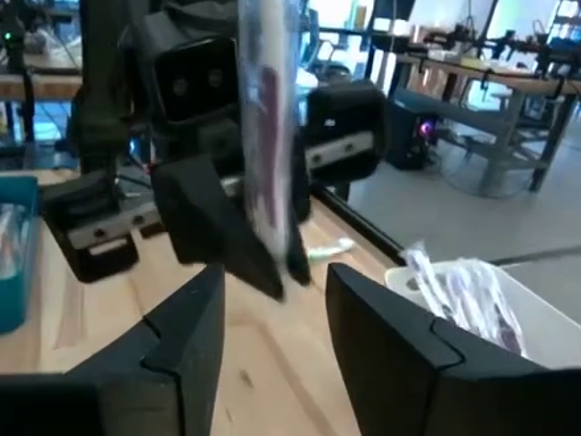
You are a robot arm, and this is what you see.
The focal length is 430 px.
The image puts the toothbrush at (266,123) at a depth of 13.8 cm.
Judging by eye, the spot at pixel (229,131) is 22.1 cm from the camera.
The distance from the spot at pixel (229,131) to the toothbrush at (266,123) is 8.7 cm.
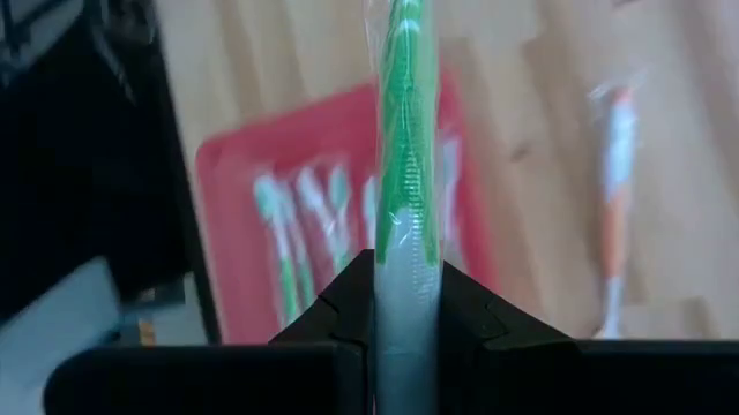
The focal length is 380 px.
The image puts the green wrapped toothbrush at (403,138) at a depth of 8.2 cm.
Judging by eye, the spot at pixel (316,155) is 30.0 cm from the camera.
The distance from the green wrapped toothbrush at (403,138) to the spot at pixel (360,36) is 23.9 cm.
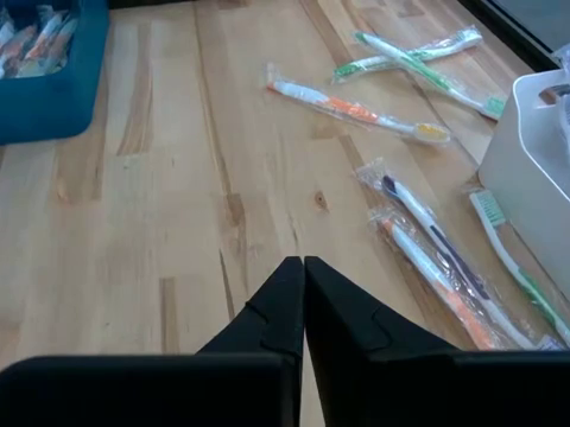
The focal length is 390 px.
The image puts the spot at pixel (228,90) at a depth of 39.1 cm.
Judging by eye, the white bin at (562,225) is 24.6 cm from the camera.
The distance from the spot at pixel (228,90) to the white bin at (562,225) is 30.4 cm.
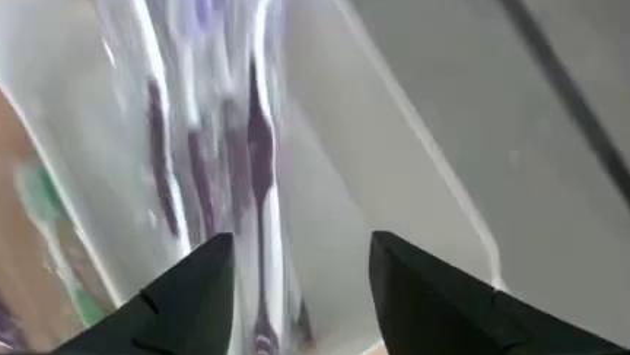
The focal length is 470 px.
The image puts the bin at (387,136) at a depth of 21.1 cm.
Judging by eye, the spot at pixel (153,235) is 22.7 cm from the camera.
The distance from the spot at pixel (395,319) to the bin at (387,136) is 12.8 cm.
